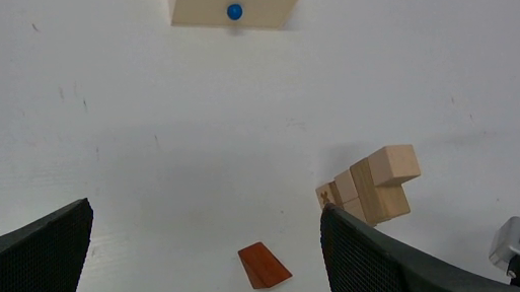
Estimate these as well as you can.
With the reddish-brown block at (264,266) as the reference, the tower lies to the right in the picture.
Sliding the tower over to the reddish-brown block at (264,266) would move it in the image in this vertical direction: down.
